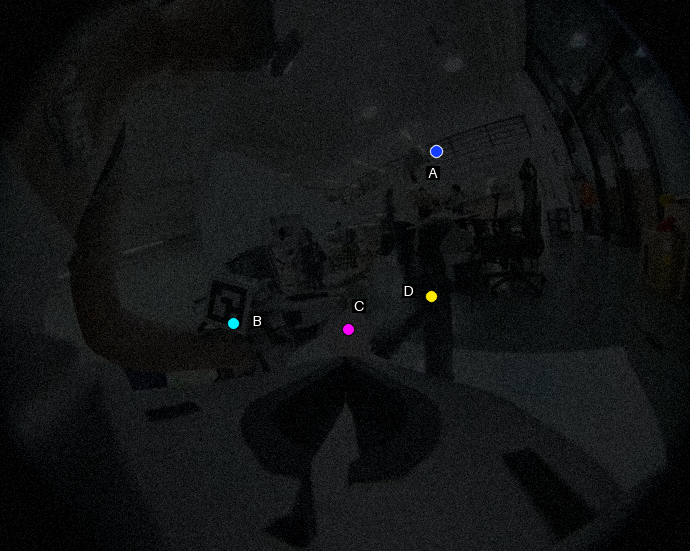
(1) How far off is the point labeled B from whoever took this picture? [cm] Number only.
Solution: 18
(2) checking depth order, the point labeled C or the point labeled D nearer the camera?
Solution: point labeled D
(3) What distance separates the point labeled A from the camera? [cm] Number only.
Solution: 428
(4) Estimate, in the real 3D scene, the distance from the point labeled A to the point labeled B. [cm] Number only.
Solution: 663
